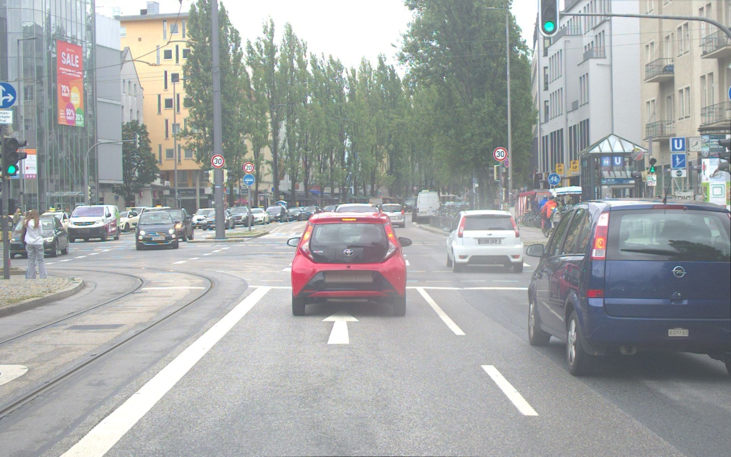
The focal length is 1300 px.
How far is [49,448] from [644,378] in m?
5.76

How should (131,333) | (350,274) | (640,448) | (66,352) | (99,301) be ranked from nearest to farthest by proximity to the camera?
1. (640,448)
2. (66,352)
3. (131,333)
4. (350,274)
5. (99,301)

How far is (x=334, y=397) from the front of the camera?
10.3m

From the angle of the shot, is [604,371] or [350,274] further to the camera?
[350,274]

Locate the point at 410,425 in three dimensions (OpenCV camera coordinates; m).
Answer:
(0.33, 1.39, 9.04)

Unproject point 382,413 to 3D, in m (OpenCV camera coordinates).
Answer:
(0.14, 1.38, 9.57)

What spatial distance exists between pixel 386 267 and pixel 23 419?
28.2 ft

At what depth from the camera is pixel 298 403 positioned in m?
10.0

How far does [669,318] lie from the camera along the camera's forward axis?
10.8 meters

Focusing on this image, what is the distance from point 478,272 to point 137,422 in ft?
71.0

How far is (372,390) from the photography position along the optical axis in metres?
10.8

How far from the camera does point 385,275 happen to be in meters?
17.5

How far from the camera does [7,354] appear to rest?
13.6 m

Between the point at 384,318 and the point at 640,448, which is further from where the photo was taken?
the point at 384,318

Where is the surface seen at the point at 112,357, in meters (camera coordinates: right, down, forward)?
(-2.49, 1.32, 12.95)

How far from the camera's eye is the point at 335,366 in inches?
487

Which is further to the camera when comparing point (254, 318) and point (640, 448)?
point (254, 318)

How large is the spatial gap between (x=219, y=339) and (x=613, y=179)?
1625 inches

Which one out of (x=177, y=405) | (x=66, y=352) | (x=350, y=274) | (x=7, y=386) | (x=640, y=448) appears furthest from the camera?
(x=350, y=274)

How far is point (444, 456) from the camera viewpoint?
8019 millimetres

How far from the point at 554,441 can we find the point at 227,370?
436 centimetres

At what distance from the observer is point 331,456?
7.99 metres

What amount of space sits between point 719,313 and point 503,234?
62.1 ft
